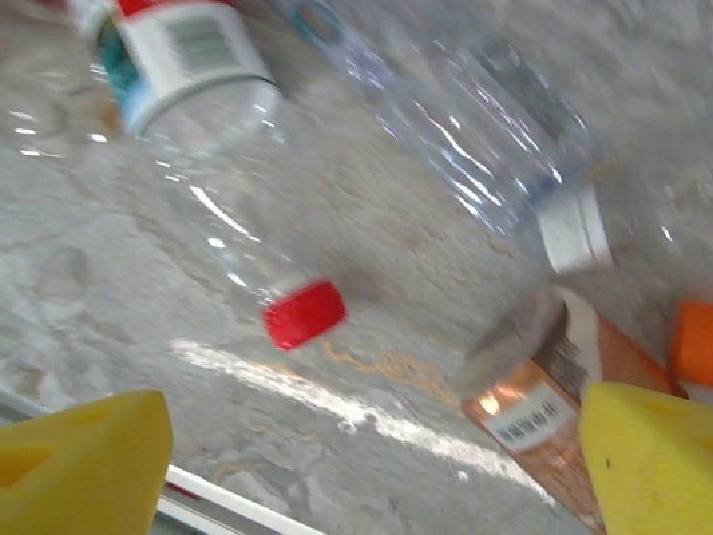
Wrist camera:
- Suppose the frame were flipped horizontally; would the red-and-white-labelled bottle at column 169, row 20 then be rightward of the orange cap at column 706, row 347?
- Yes.
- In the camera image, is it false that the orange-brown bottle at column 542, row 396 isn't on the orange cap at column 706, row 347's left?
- Yes.
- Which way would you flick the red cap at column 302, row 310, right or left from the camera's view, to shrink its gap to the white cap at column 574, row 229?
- Right.
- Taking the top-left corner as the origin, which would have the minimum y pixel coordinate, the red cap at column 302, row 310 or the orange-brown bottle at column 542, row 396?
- The red cap.
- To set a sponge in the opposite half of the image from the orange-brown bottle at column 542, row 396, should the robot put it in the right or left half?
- Left.
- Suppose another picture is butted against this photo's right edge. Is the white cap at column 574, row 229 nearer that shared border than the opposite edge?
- Yes.
